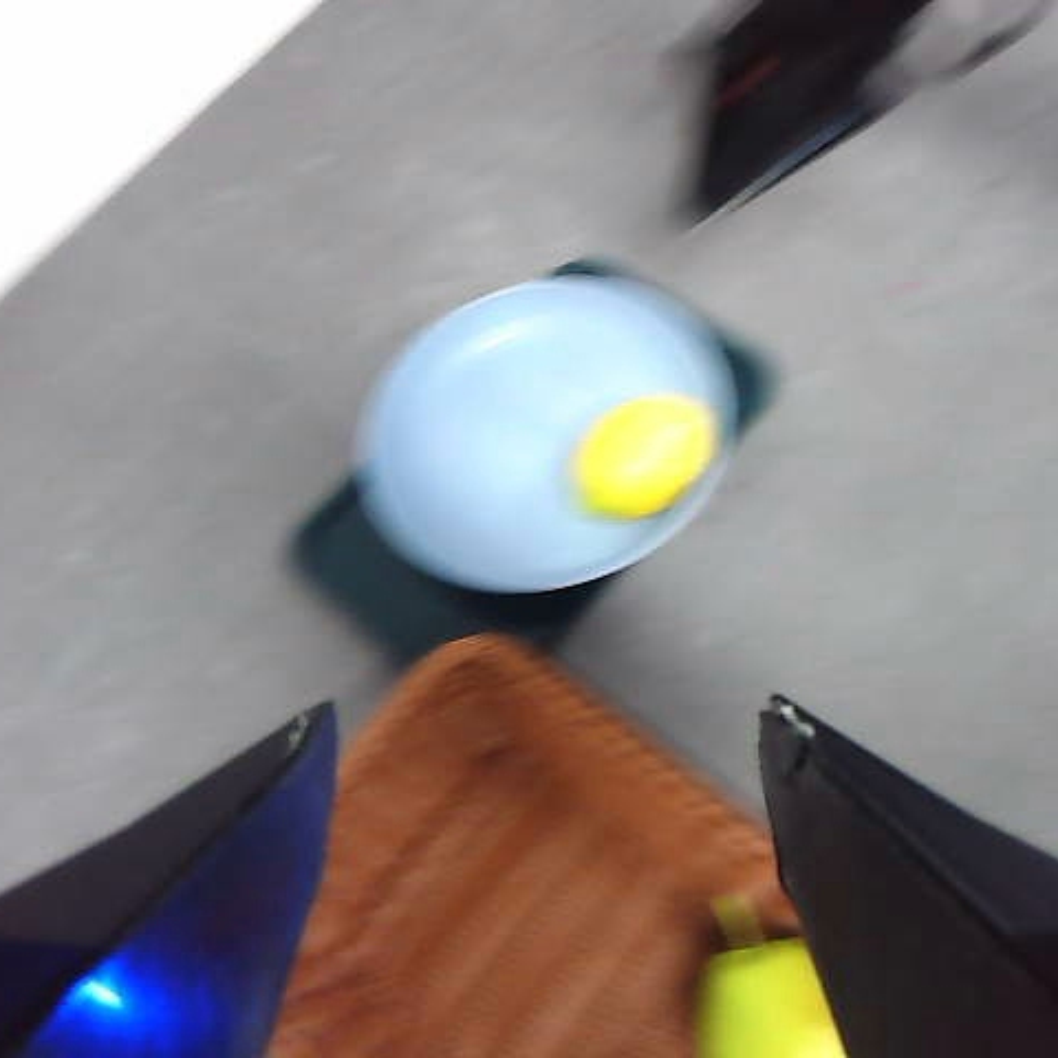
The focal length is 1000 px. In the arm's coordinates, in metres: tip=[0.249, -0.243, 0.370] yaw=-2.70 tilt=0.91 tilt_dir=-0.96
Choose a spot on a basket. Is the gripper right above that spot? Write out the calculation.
Basket: at (510, 882)
Where the gripper would land: (726, 981)
Gap right in the picture ≈ -0.101 m
Gap up in the picture ≈ 0.051 m
Picture right, in the arm's axes = (cos(yaw), sin(yaw)) = (cos(-2.70), sin(-2.70)) = (-0.904, -0.427)
Picture up, in the arm's axes = (-sin(yaw), cos(yaw)) = (0.427, -0.904)
Move = gap right × picture right + gap up × picture up = -0.101 × (-0.904, -0.427) + 0.051 × (0.427, -0.904) = (0.113, -0.003) m
New position = tip + move = (0.249, -0.243) + (0.113, -0.003) = (0.362, -0.246) m
Distance to move = √(0.113² + (-0.003)²) = 0.113 m
Lined up (within 0.02 m)? 0.113 ≥ 0.02, so no
